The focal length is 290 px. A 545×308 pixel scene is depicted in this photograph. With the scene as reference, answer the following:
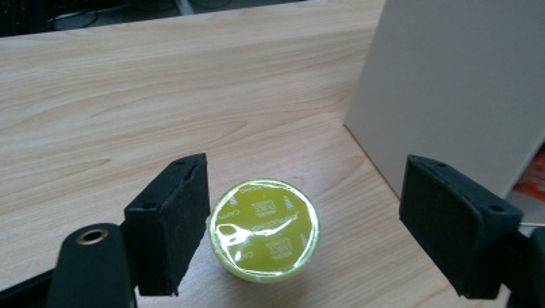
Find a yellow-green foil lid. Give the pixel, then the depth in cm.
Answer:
[264,230], 13.7 cm

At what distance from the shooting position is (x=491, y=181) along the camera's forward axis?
0.429 ft

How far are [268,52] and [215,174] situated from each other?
0.503 ft

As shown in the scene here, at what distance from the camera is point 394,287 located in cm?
15.9

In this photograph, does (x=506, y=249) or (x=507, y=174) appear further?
(x=507, y=174)

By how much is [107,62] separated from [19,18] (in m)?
1.27

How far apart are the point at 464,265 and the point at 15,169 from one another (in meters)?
0.24

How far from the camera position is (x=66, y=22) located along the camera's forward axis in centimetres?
141.1

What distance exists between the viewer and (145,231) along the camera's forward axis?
2.69 inches

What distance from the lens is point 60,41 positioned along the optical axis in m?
0.28

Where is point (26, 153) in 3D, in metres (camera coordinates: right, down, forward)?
(-0.164, 0.000, 0.196)

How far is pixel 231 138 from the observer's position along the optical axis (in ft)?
0.72

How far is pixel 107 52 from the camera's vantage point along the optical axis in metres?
0.27

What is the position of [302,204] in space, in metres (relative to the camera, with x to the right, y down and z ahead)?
(0.015, 0.026, 0.148)

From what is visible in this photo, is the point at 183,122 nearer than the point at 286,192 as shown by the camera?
No

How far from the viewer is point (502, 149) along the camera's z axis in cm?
12.3

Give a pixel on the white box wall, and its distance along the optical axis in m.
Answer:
[463,81], 0.131 m

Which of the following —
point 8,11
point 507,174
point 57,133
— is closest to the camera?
point 507,174

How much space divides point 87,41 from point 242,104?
170 mm
